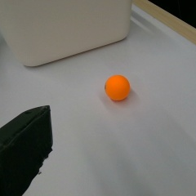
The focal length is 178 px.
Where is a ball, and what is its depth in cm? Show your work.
Location: (117, 86)
Endpoints: (104, 87), (130, 87)
Span in the image = 130 − 104 = 26 px
Physical span ≈ 3.9 cm
Distance = focal length × physical span / span in the image = 178 × 3.9 / 26 = 26.7 cm
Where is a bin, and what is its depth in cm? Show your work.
Location: (61, 28)
Endpoints: (1, 33), (127, 33)
Span in the image = 127 − 1 = 126 px
Physical span ≈ 23.5 cm
Distance = focal length × physical span / span in the image = 178 × 23.5 / 126 = 33.2 cm
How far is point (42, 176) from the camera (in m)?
0.212
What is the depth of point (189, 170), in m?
0.216
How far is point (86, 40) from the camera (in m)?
0.349
